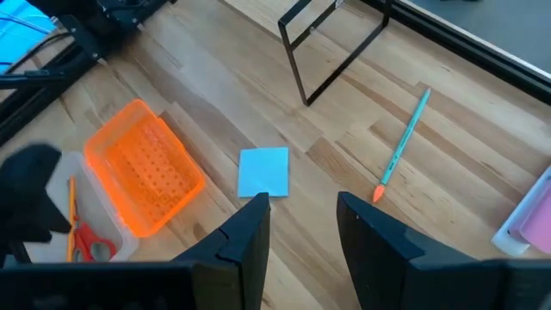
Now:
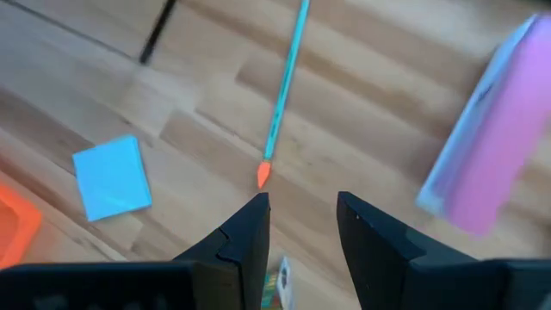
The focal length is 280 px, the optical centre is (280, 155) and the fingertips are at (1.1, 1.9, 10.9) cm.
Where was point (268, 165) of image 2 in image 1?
[382, 189]
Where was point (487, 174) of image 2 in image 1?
out of view
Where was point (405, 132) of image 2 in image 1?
[486, 191]
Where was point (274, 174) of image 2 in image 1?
[385, 196]
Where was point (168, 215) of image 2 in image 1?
[297, 207]
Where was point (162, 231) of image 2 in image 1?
[289, 217]
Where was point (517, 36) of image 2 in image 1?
out of view
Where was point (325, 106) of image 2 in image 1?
[430, 160]
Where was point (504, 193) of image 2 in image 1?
out of view
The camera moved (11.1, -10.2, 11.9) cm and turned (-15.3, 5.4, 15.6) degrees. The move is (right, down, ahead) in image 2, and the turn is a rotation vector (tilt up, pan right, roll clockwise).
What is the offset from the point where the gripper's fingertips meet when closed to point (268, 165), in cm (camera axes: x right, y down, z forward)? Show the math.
Match in image 1: (382, 189)
Lens distortion: small
Corrected for the turn = (382, 189) rotated by (15.3, -5.4, -15.6) degrees = (350, 90)
Parallax in x = 350 − 268 = 82 px
Pixels from centre = 350 − 280 = 70 px
Depth = (focal length × move right − pixels from centre × move ahead) ÷ parallax = (280 × 11.1 − 70 × 11.9) ÷ 82 = (3108 − 833) ÷ 82 = 2275 ÷ 82 = 27.7 cm
Right of the camera = (x − centre x) × depth ÷ focal length = (268 − 280) × 27.7 ÷ 280 = -1.2 cm
Down from the camera = (y − centre y) × depth ÷ focal length = (165 − 155) × 27.7 ÷ 280 = 1.0 cm
Offset = (right, down, depth) − fingertips = (-1.2, 1.0, 27.7) − (1.1, 1.9, 10.9) = (-2.3, -0.9, 16.8) cm
If I closed now, would that point be between the fingertips? no
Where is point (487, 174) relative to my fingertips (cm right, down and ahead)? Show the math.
Match in image 1: out of view, so can't triangulate
Depth by eye ≈ 18.1 cm
Right of the camera ≈ 13.6 cm
Down from the camera ≈ 1.2 cm
Offset = (right, down, depth) − fingertips = (13.6, 1.2, 18.1) − (1.1, 1.9, 10.9) = (12.5, -0.7, 7.2) cm
If I closed now, would that point be between the fingertips? no
